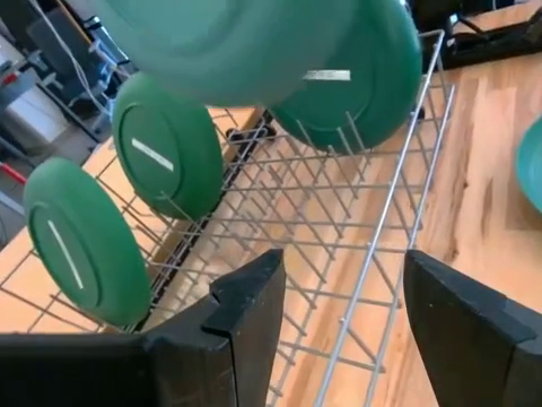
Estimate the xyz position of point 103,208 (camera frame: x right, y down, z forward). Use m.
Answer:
(-0.194, 0.006, 0.441)

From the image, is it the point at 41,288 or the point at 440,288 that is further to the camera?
the point at 41,288

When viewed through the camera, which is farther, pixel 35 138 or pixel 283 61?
pixel 35 138

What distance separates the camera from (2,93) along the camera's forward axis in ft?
9.517

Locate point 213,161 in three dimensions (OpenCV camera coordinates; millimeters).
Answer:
(-83, -63, 552)

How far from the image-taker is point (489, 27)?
0.648 metres

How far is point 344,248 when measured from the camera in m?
0.491

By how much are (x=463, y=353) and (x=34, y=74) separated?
144.76 inches

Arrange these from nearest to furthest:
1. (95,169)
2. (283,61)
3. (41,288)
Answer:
1. (283,61)
2. (41,288)
3. (95,169)

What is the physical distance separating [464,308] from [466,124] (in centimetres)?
54.5

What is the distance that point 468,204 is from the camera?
438 mm

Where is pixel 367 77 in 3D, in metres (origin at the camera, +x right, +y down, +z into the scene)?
(0.119, -0.154, 0.440)

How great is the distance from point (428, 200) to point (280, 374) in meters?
0.288

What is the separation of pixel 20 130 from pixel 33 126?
107 millimetres

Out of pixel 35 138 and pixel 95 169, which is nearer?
pixel 95 169

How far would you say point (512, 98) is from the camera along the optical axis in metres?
0.513

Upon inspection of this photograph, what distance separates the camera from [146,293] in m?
0.475

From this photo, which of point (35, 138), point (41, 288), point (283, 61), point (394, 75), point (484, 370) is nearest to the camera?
point (484, 370)

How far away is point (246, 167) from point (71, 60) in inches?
148.39

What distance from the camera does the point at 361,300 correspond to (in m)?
0.420

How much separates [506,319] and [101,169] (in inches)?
49.54

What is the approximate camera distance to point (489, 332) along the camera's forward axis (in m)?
0.059

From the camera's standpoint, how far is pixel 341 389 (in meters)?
0.372
